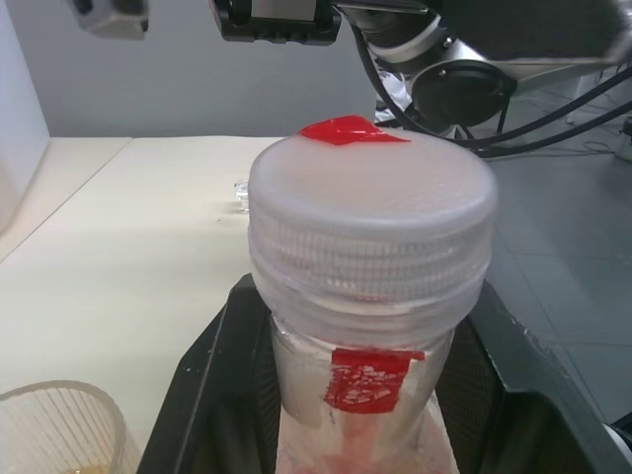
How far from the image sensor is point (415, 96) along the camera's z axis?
283mm

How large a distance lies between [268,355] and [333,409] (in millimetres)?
14

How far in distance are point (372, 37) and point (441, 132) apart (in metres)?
0.091

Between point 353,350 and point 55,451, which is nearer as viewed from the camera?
point 353,350

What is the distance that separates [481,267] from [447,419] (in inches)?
1.23

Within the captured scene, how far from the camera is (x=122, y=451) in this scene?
5.10 inches

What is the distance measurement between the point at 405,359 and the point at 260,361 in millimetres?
22

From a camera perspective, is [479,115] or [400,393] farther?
[479,115]

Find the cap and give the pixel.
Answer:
[369,211]

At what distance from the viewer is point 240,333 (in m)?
0.063

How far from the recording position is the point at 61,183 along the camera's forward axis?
0.486 m

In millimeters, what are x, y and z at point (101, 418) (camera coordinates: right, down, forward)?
(-77, 65, 139)

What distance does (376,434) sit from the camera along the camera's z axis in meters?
0.067

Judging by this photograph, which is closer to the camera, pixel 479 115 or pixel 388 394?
pixel 388 394

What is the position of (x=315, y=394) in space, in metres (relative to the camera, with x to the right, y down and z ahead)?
(0.000, 0.026, 0.064)

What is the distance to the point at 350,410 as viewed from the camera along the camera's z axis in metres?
0.063

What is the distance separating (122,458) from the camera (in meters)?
0.129

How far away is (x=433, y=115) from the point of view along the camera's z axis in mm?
289
